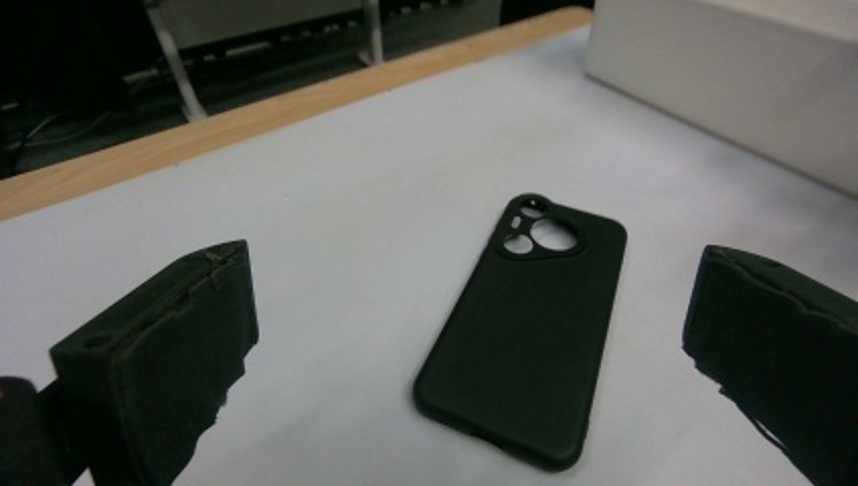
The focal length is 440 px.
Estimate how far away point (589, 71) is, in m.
0.434
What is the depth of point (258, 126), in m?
0.414
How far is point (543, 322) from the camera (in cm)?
22.4
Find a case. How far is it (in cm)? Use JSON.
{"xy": [531, 327], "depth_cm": 22.2}
